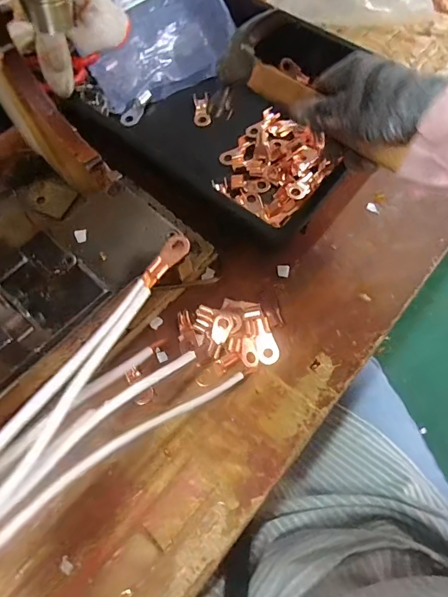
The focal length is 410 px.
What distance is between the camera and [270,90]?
0.374m

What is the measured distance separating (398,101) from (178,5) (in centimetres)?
33.1

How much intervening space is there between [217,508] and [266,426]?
0.074 metres

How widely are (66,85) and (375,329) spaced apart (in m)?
0.380

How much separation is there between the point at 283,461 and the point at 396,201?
10.96 inches

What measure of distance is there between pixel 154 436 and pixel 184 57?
1.392 ft

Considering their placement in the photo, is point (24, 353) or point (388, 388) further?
point (388, 388)

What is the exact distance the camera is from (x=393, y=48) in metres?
0.509

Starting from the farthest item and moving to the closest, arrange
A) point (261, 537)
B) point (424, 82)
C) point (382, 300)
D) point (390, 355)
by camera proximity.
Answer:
point (390, 355)
point (261, 537)
point (382, 300)
point (424, 82)

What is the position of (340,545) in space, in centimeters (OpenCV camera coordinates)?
(10.8, 22.9, 38.1)

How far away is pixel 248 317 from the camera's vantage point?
0.369 meters

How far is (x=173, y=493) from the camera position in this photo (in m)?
0.330

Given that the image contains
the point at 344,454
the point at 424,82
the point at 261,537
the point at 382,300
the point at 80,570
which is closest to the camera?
the point at 424,82

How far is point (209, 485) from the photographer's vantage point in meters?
0.330

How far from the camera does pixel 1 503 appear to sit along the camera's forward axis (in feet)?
0.764

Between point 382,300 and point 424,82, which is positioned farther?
point 382,300

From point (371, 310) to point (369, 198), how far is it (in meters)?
0.125

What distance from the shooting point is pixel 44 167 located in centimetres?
43.5

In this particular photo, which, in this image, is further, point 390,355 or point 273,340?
point 390,355

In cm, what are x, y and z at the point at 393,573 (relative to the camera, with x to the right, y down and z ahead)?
(14.4, 23.3, 34.9)

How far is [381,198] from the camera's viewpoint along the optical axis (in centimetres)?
42.2

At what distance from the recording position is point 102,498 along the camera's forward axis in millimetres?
330

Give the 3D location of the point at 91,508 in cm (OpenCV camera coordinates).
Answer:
(-10.5, 16.7, 32.6)
